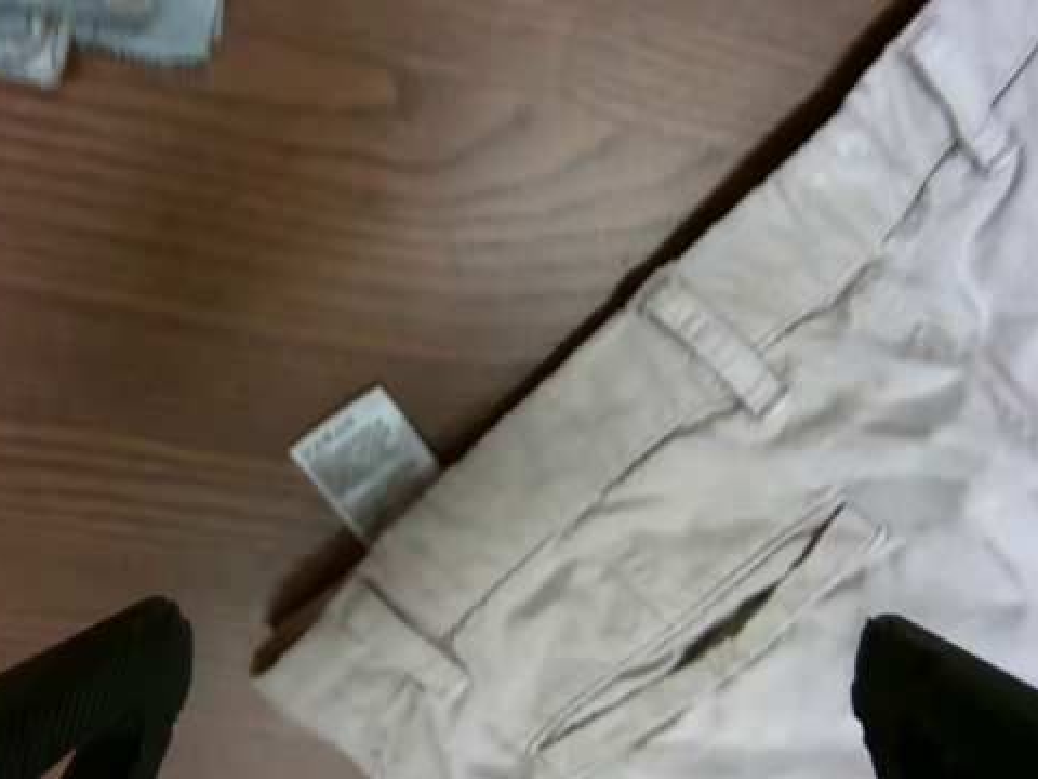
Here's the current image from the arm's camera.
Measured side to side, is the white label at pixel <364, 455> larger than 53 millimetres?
nope
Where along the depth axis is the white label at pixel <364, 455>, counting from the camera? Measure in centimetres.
22.8 centimetres
